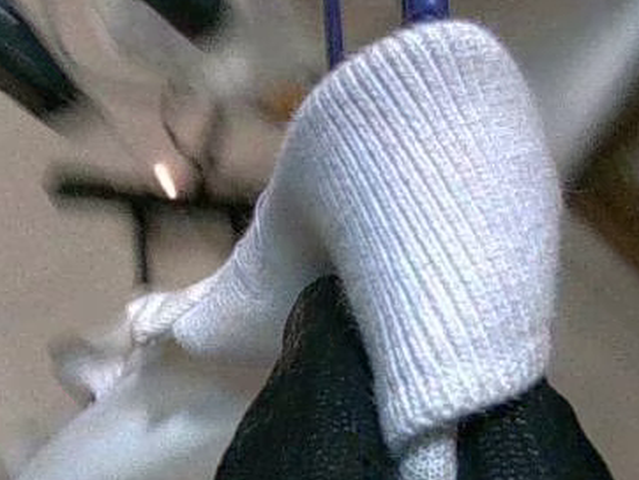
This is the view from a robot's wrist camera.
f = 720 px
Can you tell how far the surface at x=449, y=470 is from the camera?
Looking through the camera, the surface at x=449, y=470 is about 2.5 in away.
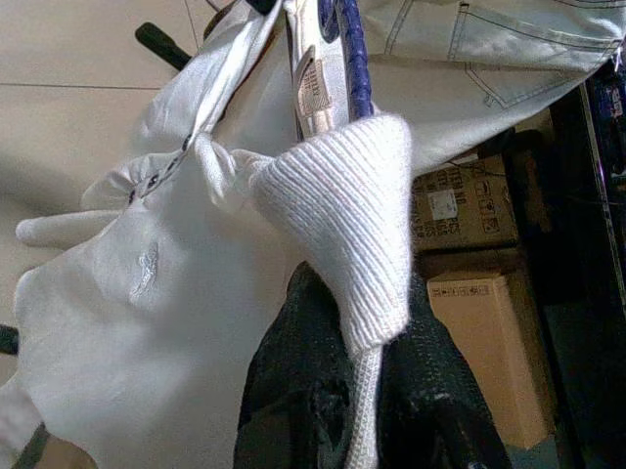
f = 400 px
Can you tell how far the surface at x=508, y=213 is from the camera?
Looking through the camera, the surface at x=508, y=213 is about 46.9 in away.
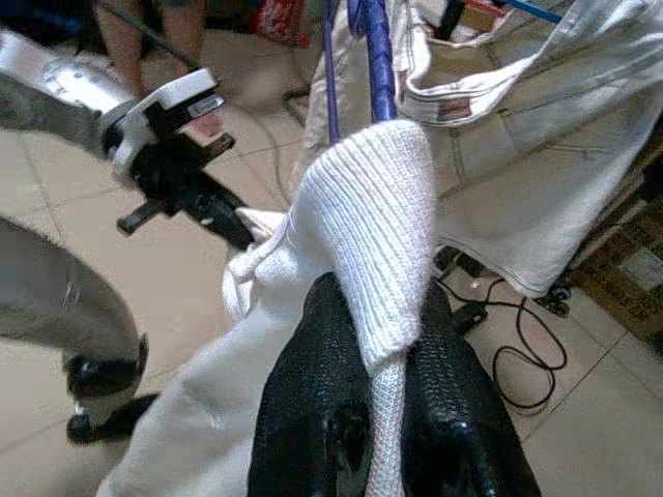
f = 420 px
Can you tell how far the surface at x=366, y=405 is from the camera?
Looking through the camera, the surface at x=366, y=405 is about 2.4 in away.
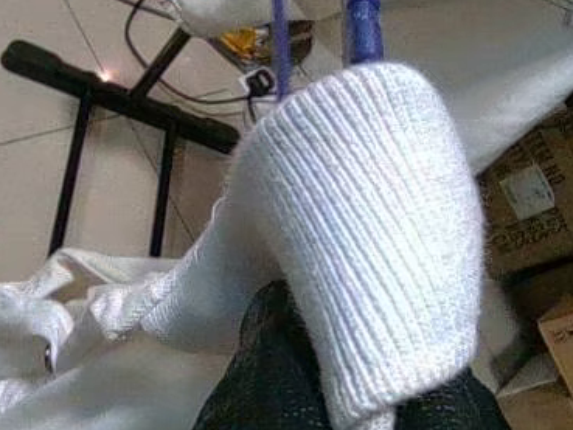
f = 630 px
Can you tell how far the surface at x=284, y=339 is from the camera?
Looking through the camera, the surface at x=284, y=339 is about 2.5 in away.
